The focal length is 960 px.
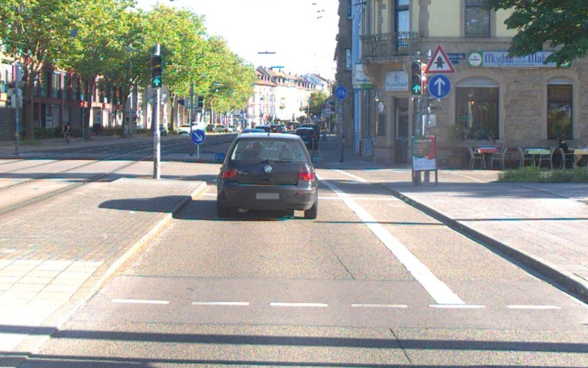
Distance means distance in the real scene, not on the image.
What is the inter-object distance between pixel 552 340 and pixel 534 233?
6.72 m

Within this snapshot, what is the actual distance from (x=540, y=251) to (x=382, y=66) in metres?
30.3

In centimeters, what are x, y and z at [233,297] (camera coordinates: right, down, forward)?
(-56, 99, 892)

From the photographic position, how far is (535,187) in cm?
2331

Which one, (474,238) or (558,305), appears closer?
(558,305)

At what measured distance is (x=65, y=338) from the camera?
23.5 ft

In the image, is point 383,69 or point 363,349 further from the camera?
point 383,69

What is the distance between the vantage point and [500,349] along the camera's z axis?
277 inches

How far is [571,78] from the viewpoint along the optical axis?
3951 centimetres

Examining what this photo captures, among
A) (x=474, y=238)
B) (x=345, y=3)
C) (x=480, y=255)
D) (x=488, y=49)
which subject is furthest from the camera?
(x=345, y=3)

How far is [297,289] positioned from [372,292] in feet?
2.37

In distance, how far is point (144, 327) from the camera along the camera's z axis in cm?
755

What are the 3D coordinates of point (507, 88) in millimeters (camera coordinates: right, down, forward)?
(8854, -3765, 39579)

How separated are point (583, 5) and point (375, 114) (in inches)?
751

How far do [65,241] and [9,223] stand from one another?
3.79 metres

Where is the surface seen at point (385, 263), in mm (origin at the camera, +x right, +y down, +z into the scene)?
(1067, 878, 11263)

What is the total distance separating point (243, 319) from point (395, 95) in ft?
111

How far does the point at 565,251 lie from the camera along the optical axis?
11766 mm

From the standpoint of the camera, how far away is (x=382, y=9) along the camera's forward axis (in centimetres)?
4128

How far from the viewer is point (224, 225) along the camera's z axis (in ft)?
50.7

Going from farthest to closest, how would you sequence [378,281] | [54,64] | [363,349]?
[54,64] > [378,281] > [363,349]

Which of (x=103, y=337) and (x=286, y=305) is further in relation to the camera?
(x=286, y=305)

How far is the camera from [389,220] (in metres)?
16.4
